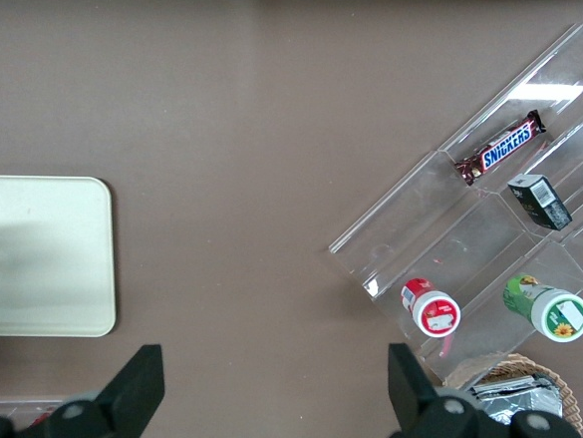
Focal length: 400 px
Operator: camera to point (388, 339) distance pls
(in cm) Reply in plain English.
Robot: Point (388, 339) lies at roughly 64.5 centimeters from the camera.
Operator: What depth does the camera see point (436, 335) at? (in cm) Reply in plain English.
Robot: The distance from the camera to point (436, 335) is 46.2 centimeters.
Operator: distance camera point (99, 174)
(in cm) Reply in plain English.
Robot: The distance between the lens and point (99, 174) is 61.8 centimeters.
Operator: I want to know how far point (404, 80) is from the camera. (in cm) Reply in plain English.
Robot: Point (404, 80) is at a depth of 58.7 centimeters.
Operator: Compute the norm of the vector from point (404, 80) to point (507, 361). (in cm) Reply in plain English.
Robot: The vector from point (404, 80) to point (507, 361) has a length of 45.0 centimeters.
Operator: How much is the distance from point (99, 174) to point (388, 339)? (in cm) Reply in plain English.
Robot: The straight-line distance between point (99, 174) and point (388, 339) is 52.5 centimeters.
Operator: I'd like the distance from the camera to point (231, 213). (in cm) Reply in plain English.
Robot: Relative to the camera, point (231, 213) sits at a depth of 62.0 centimeters.
